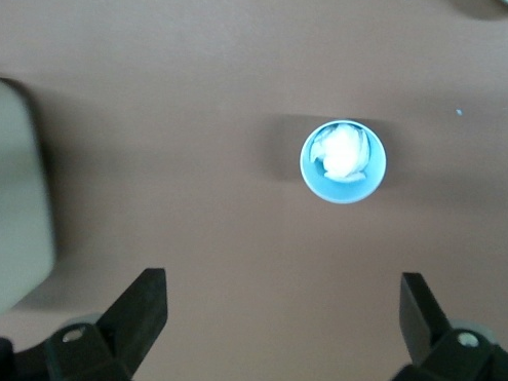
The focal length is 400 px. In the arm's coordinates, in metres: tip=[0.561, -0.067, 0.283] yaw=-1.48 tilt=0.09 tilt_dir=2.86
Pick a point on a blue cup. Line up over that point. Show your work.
Blue cup: pixel (337, 192)
Going straight down, the gripper lands at: (306, 166)
Gap right in the picture: about 0.030 m
Gap up in the picture: about -0.025 m
Picture right, in the arm's axes = (cos(yaw), sin(yaw)) = (cos(-1.48), sin(-1.48)) = (0.091, -0.996)
Picture up, in the arm's axes = (-sin(yaw), cos(yaw)) = (0.996, 0.091)
Move = gap right * picture right + gap up * picture up = 0.030 * (0.091, -0.996) + (-0.025) * (0.996, 0.091) = (-0.022, -0.032) m
Goal = tip + move = (0.561, -0.067) + (-0.022, -0.032) = (0.539, -0.099) m
Distance to move = sqrt((-0.022)^2 + (-0.032)^2) = 0.039 m
Lined up already (within 0.02 m)? 0.039 >= 0.02, so no
